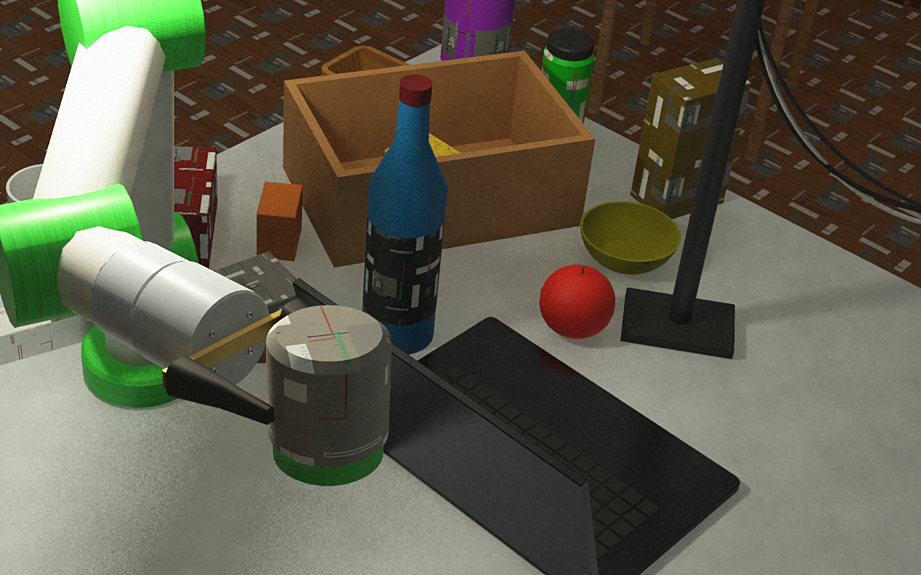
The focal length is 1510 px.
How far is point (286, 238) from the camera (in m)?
1.64
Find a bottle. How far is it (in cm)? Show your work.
Pixel: (406, 226)
Edge pixels: (368, 210), (444, 217)
Size in the image = √((444 − 368)² + (217 − 210)²) = 76 px
Physical size ≈ 7.4 cm
Depth = focal length × physical size / size in the image = 1510 × 7.4 / 76 = 147.0 cm
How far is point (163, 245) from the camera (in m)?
1.37
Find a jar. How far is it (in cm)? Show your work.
Pixel: (328, 394)
Edge pixels: (328, 305), (328, 485)
Size in the image = 485 − 305 = 180 px
Physical size ≈ 11.5 cm
Depth = focal length × physical size / size in the image = 1510 × 11.5 / 180 = 96.5 cm
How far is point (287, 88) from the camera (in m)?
1.71
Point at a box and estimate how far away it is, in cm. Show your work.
Pixel: (679, 136)
Edge pixels: (657, 209), (688, 65)
Size in the image = √((688 − 657)² + (209 − 65)²) = 147 px
Physical size ≈ 17.0 cm
Depth = focal length × physical size / size in the image = 1510 × 17.0 / 147 = 174.6 cm
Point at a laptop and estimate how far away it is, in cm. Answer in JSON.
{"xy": [526, 481], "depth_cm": 121.6}
